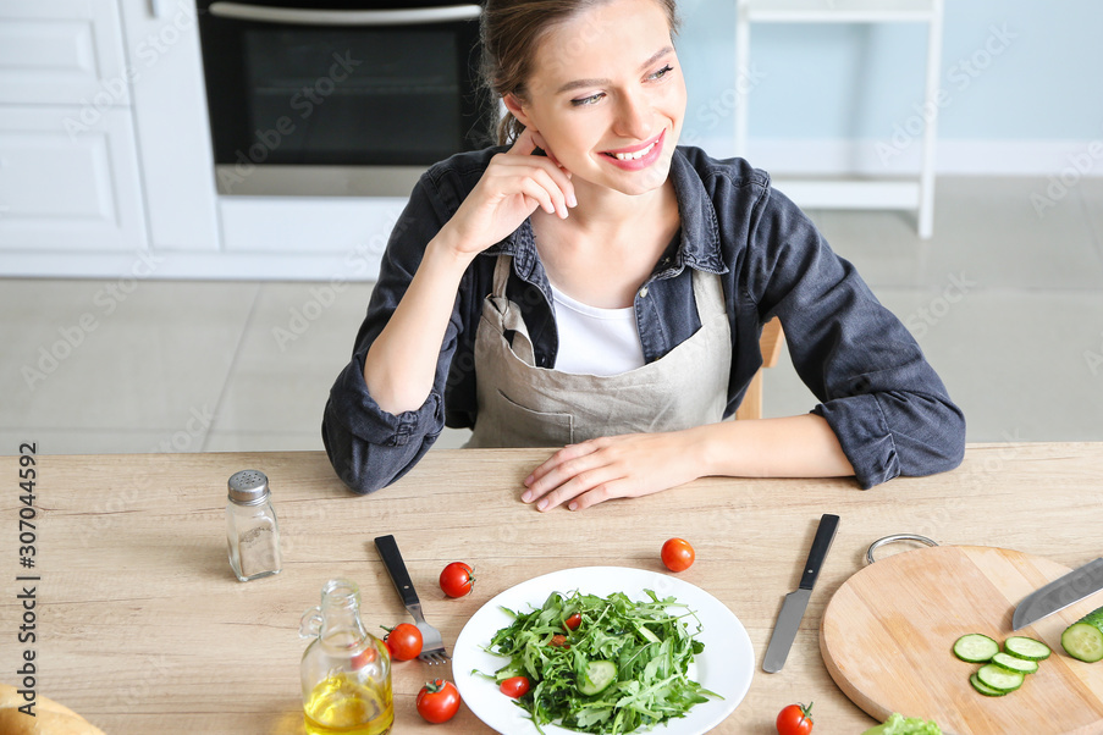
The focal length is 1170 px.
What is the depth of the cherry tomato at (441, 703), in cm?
97.6
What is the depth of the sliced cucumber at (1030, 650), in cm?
102.3
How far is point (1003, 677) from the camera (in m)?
0.99
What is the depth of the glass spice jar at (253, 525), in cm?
113.0
